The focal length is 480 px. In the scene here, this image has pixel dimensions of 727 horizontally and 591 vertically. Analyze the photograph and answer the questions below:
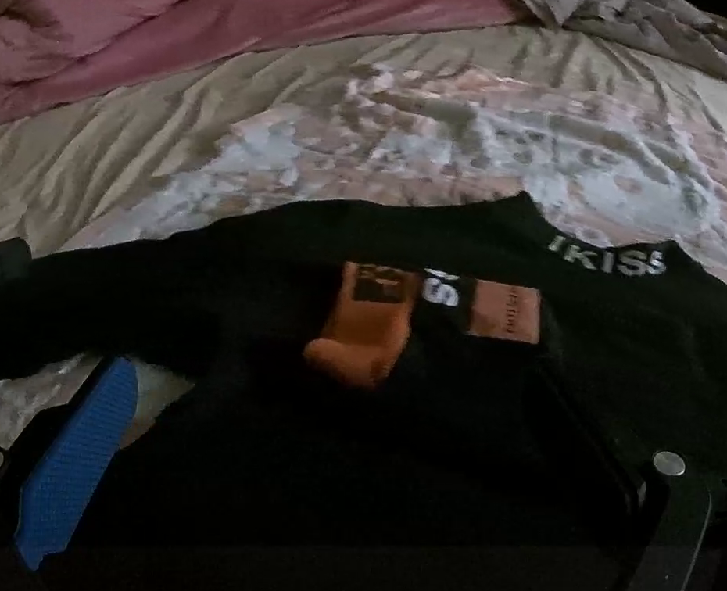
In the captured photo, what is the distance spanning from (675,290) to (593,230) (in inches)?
3.59

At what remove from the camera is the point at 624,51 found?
708 mm

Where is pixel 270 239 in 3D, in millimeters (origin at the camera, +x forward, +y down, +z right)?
(328, -38, -65)

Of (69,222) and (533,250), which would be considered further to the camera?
(69,222)

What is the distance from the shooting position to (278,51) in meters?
0.72

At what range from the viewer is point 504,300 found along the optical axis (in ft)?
0.94

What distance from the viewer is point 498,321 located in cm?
27.8

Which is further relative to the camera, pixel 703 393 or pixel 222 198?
pixel 222 198

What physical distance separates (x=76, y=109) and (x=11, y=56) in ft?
0.48

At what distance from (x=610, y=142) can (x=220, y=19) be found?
66.1cm

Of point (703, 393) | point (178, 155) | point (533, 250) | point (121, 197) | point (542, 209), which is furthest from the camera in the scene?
point (178, 155)

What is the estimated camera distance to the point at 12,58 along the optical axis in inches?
20.54

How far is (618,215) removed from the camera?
1.205 ft

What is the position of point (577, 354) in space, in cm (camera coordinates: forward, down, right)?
(26.1, 3.7, 12.5)

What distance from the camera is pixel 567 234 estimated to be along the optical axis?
1.142 ft

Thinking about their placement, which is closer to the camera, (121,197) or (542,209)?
(542,209)

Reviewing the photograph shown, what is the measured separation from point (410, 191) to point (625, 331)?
194 mm

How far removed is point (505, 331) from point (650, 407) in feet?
0.33

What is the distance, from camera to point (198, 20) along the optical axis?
2.285 feet

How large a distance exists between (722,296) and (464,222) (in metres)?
0.21

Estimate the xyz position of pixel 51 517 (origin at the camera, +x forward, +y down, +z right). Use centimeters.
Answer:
(6.5, 4.2, -5.3)

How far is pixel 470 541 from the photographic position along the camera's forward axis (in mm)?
190

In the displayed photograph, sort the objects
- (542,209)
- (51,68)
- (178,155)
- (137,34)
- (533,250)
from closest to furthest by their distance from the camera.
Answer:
(533,250) → (542,209) → (178,155) → (51,68) → (137,34)
